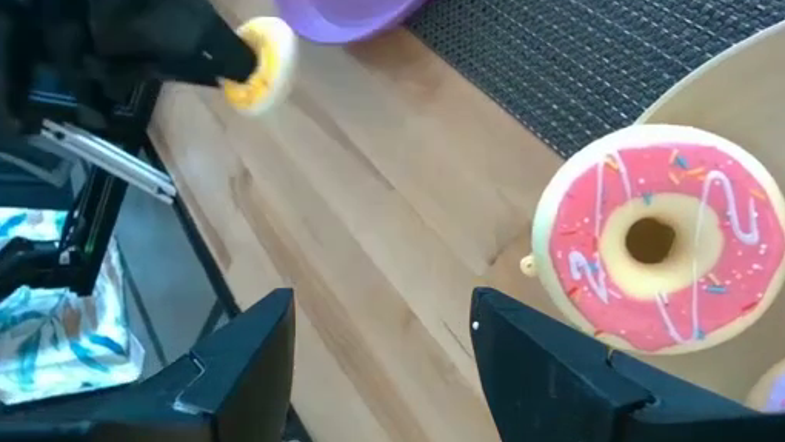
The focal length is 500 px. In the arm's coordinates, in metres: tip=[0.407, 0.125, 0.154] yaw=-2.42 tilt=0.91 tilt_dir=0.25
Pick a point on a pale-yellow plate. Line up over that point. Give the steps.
Pale-yellow plate: pixel (779, 96)
Going straight down, the gripper lands at: (602, 285)
Error right in the image ≈ 0.045 m
Error up in the image ≈ 0.067 m
Image right, in the arm's axes = (cos(yaw), sin(yaw)) = (cos(-2.42), sin(-2.42)) = (-0.751, -0.661)
Image up, in the arm's axes = (-sin(yaw), cos(yaw)) = (0.661, -0.751)
Move = error right × image right + error up × image up = 0.045 × (-0.751, -0.661) + 0.067 × (0.661, -0.751) = (0.010, -0.080) m
Goal = tip + move = (0.407, 0.125) + (0.010, -0.080) = (0.417, 0.045) m
Length of the move = √(0.010² + (-0.080)²) = 0.081 m
Lined up already (within 0.02 m)? 0.081 ≥ 0.02, so no
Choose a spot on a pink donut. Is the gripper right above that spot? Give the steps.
Pink donut: pixel (659, 248)
Going straight down, the gripper lands at: (602, 285)
Error right in the image ≈ 0.015 m
Error up in the image ≈ 0.014 m
Image right, in the arm's axes = (cos(yaw), sin(yaw)) = (cos(-2.42), sin(-2.42)) = (-0.751, -0.661)
Image up, in the arm's axes = (-sin(yaw), cos(yaw)) = (0.661, -0.751)
Move = error right × image right + error up × image up = 0.015 × (-0.751, -0.661) + 0.014 × (0.661, -0.751) = (-0.002, -0.020) m
Goal = tip + move = (0.407, 0.125) + (-0.002, -0.020) = (0.405, 0.105) m
Length of the move = √((-0.002)² + (-0.020)²) = 0.02010 m
Lined up (within 0.02 m)? 0.02010 ≥ 0.02, so no
